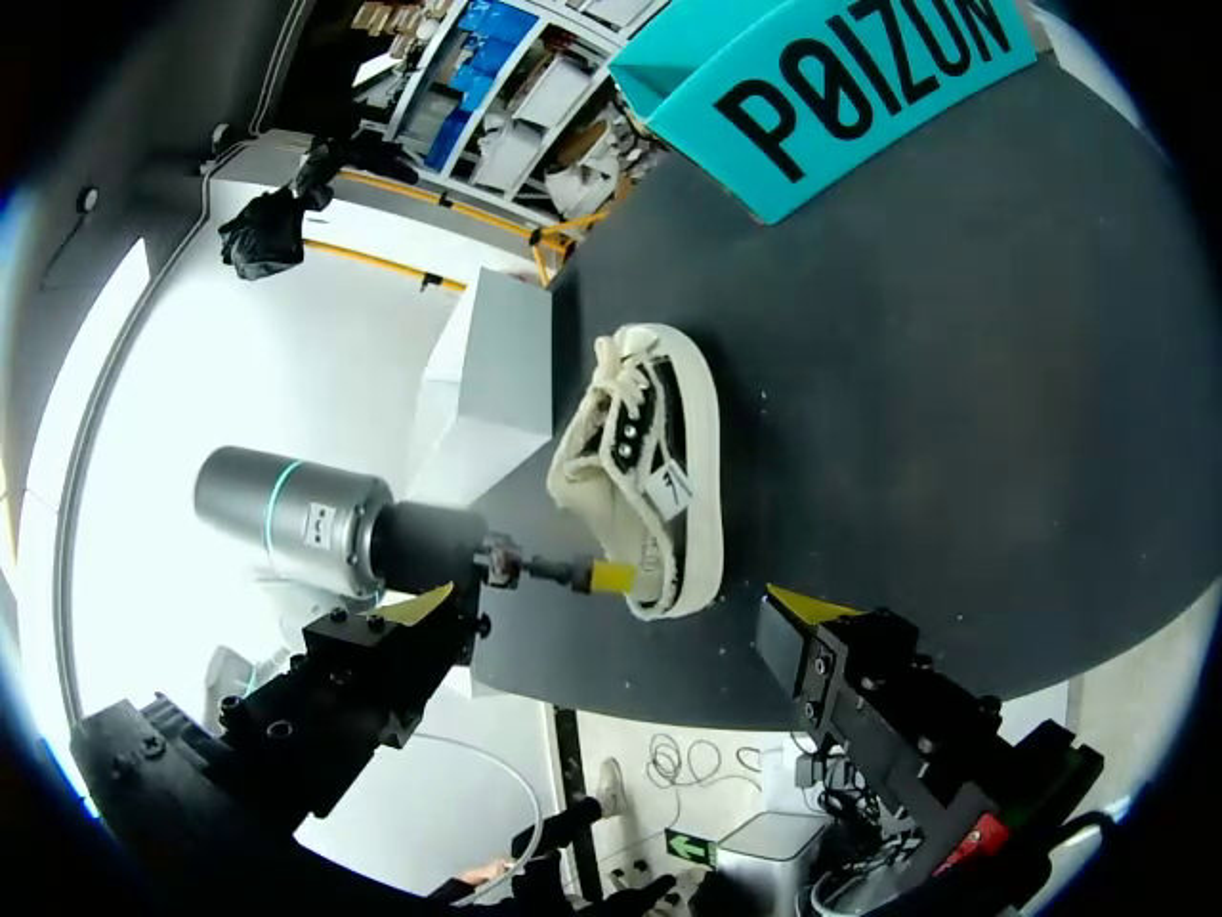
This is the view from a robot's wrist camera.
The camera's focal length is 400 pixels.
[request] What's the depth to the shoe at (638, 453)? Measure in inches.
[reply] Looks like 11.5 in.
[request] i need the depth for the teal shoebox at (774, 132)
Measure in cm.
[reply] I'd estimate 21.6 cm.
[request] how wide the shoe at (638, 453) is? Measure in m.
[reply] Roughly 0.138 m.
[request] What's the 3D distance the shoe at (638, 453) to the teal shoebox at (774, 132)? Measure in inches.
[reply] That's roughly 10.9 in.
